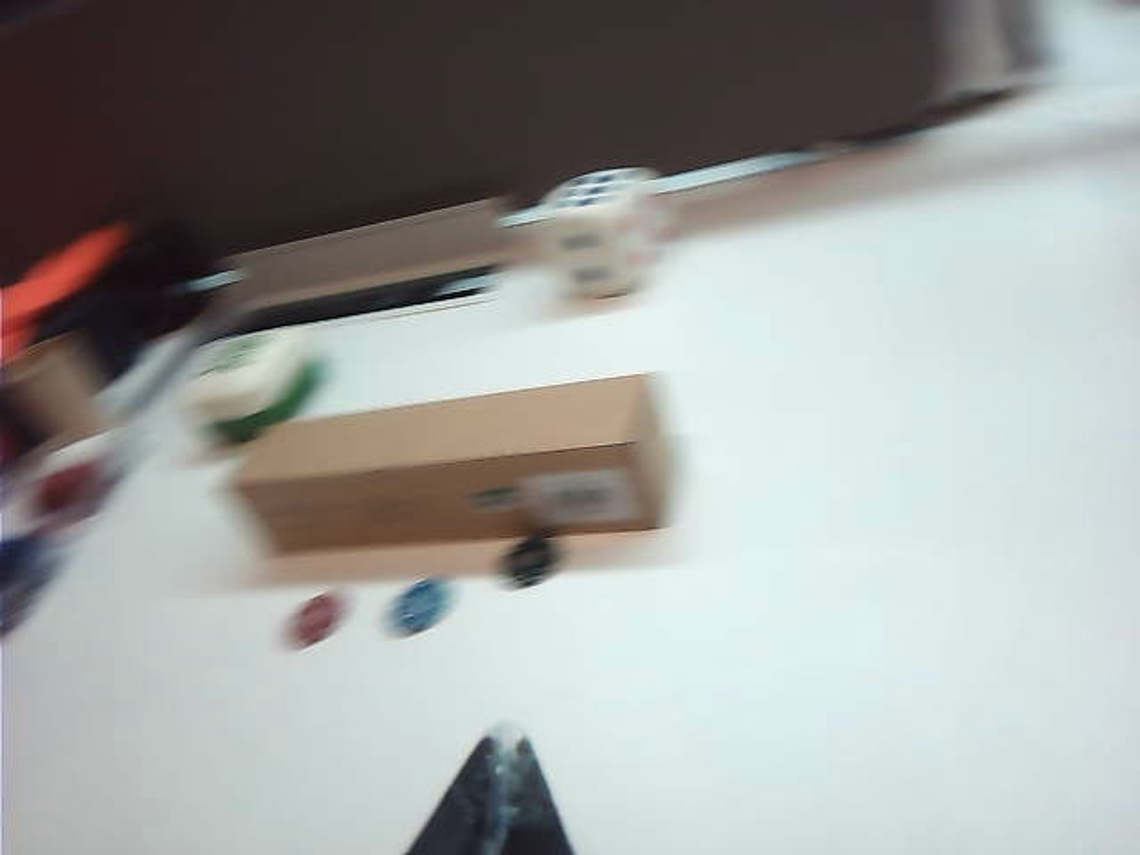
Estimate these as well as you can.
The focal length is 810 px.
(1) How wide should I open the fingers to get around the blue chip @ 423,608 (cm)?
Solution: 4.3 cm
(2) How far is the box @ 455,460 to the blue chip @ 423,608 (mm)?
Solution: 92 mm
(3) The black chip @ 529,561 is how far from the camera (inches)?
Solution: 19.0 in
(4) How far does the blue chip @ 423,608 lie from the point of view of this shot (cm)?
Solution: 48.3 cm
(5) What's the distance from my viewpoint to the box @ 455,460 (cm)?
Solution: 47.3 cm
